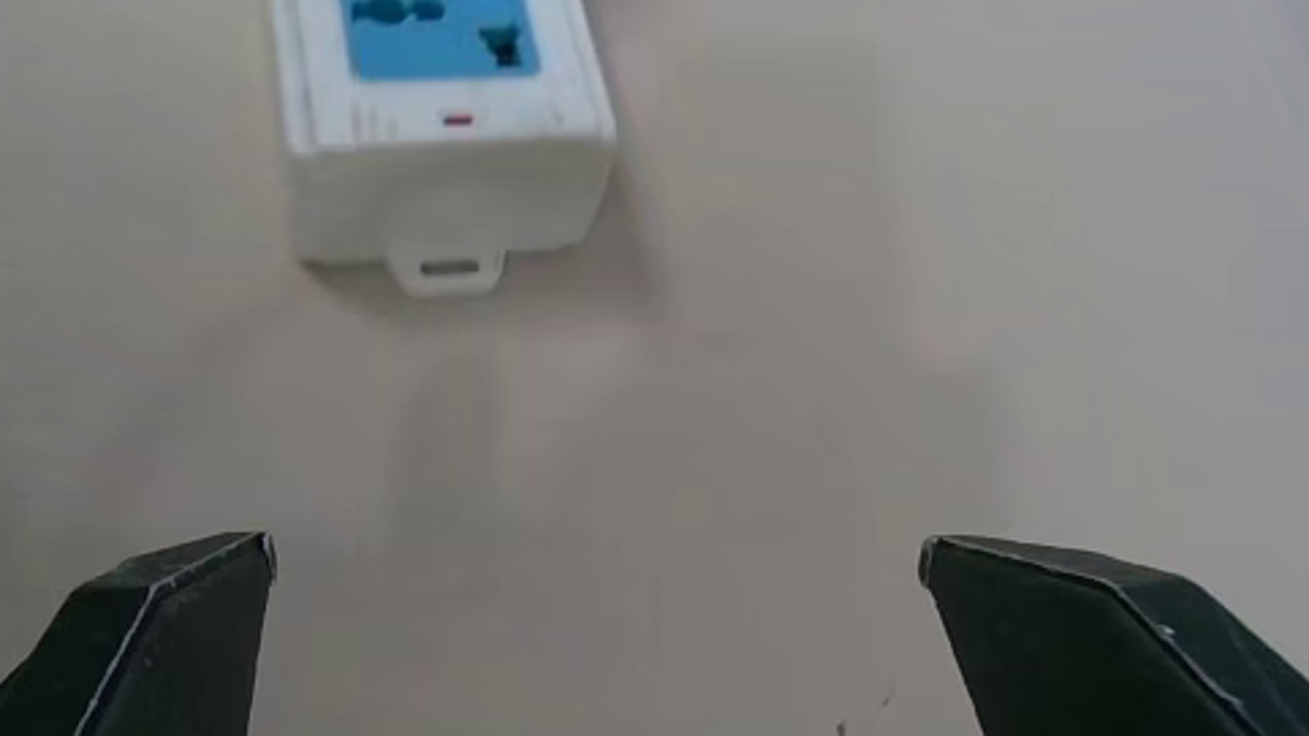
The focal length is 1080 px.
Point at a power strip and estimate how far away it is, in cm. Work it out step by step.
Location: (449, 118)
Edge pixels: (277, 58), (584, 24)
Apparent size = √((584 - 277)² + (58 - 24)²) = 309 px
Actual size ≈ 5.8 cm
Depth = focal length · actual size / apparent size = 1080 · 5.8 / 309 = 20.3 cm
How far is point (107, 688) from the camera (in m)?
0.067
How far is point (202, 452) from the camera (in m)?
0.192
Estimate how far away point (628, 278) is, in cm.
22.6
